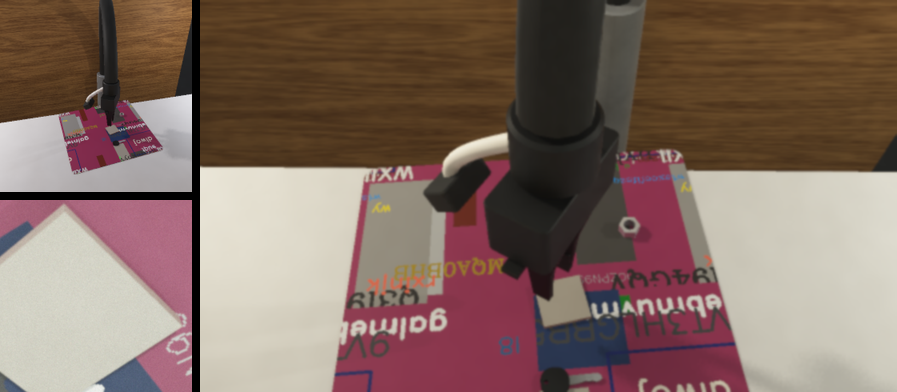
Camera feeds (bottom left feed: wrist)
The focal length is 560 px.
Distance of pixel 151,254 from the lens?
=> roughly 0.142 m
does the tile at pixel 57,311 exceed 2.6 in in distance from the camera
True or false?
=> true
